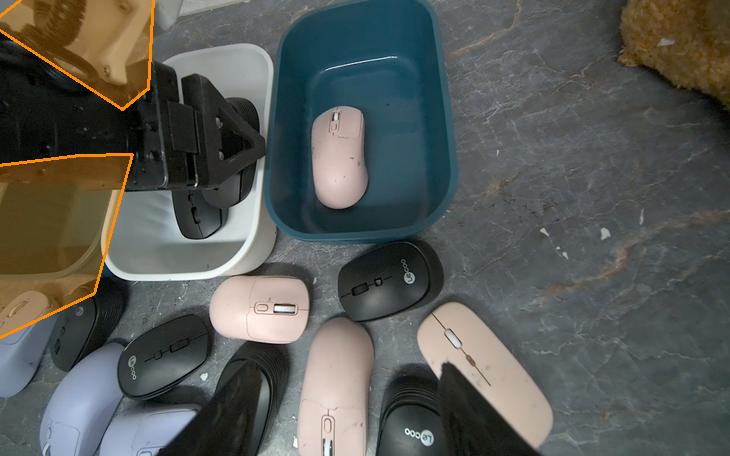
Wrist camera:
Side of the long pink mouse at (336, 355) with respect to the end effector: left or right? For alignment with the long pink mouse at (336, 355), the direction of travel is left.
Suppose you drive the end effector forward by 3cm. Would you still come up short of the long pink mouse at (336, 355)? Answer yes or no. Yes
